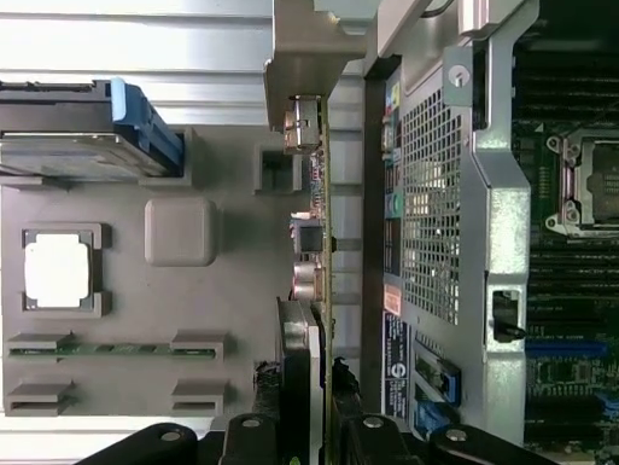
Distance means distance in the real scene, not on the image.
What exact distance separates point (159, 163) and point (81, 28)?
159 millimetres

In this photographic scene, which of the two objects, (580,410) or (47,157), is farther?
(580,410)

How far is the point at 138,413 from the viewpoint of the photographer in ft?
1.080

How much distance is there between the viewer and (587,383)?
1.139ft

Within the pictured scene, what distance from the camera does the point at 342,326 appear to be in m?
0.348

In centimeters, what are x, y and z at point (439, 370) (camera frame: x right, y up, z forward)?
(6.2, -6.6, 22.8)

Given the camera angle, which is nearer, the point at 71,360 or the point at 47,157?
the point at 47,157

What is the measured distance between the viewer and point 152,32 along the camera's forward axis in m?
0.336

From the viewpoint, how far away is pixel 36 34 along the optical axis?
32.9 cm

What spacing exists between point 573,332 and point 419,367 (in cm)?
11.5

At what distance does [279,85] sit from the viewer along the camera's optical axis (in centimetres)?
14.2

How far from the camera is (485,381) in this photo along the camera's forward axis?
18.4 cm

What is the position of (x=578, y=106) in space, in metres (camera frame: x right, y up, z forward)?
(0.188, 0.088, 0.343)

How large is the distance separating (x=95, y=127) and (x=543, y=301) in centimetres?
30.9

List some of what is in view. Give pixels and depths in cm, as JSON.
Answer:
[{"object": "hard drive", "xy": [41, 129], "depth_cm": 18.2}, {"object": "tray", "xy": [233, 298], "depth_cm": 33.7}, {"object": "gpu", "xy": [302, 336], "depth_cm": 13.9}]

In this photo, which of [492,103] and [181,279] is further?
[181,279]

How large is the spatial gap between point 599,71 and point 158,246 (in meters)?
0.326

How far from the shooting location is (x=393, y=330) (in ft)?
1.101
